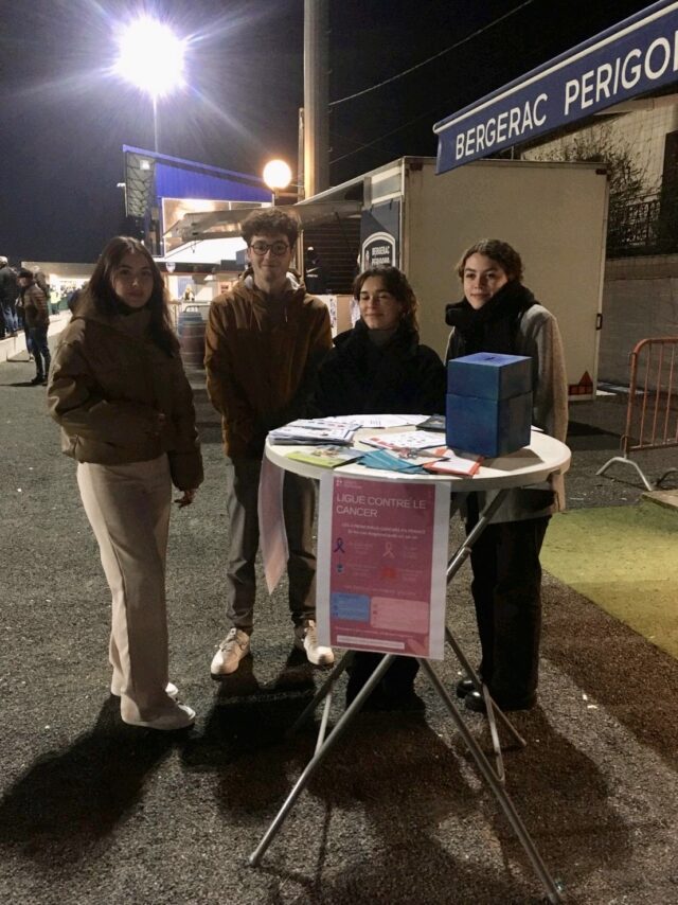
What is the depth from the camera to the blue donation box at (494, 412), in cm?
214.8
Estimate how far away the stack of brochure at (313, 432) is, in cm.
241.8
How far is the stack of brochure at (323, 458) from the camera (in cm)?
215.2
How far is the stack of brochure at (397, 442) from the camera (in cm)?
234.8
